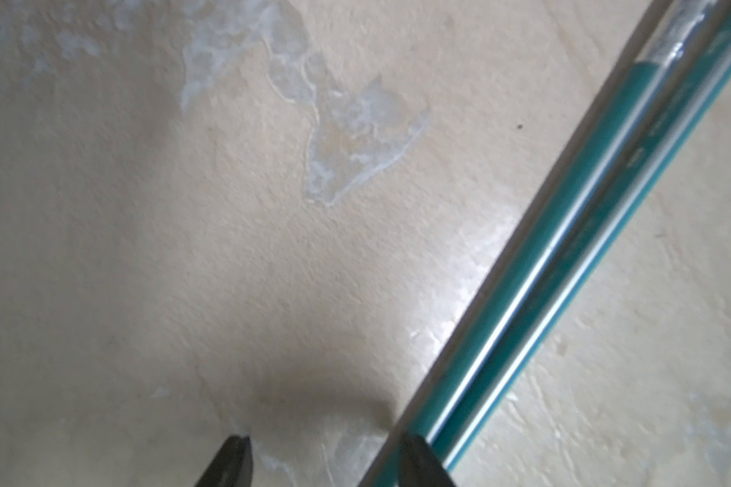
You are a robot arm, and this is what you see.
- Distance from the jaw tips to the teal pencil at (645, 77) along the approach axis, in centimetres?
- ~2.5 cm.
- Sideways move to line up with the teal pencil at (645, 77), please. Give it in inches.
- 2.6 in right.
